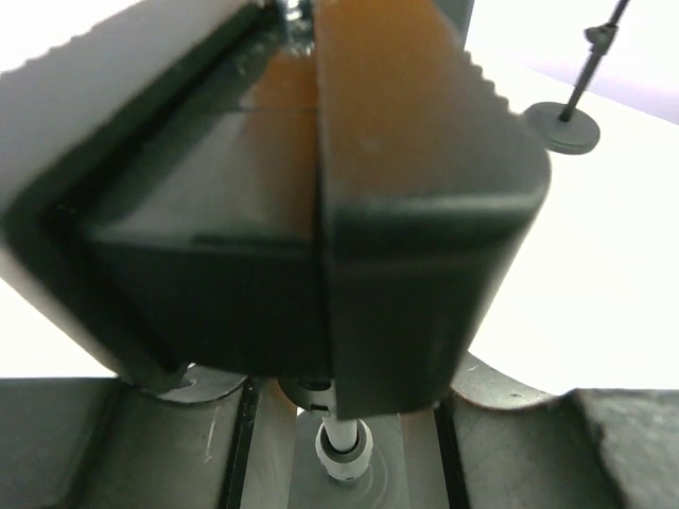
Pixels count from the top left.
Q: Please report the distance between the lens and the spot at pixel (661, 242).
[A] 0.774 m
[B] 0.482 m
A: B
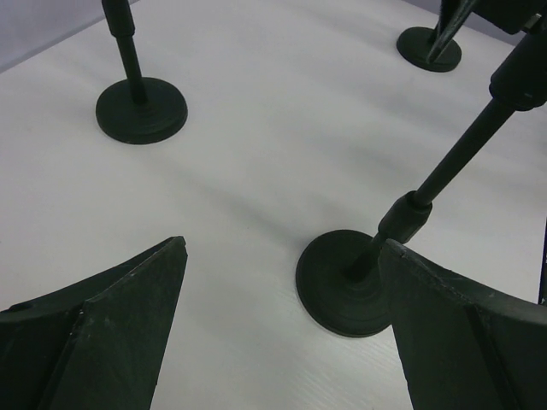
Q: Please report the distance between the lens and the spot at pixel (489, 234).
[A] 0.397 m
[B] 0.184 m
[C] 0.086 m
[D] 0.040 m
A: A
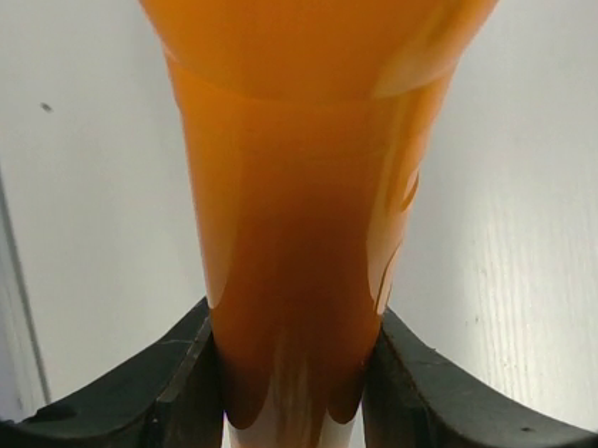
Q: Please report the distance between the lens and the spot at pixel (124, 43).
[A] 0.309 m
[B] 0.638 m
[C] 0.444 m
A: A
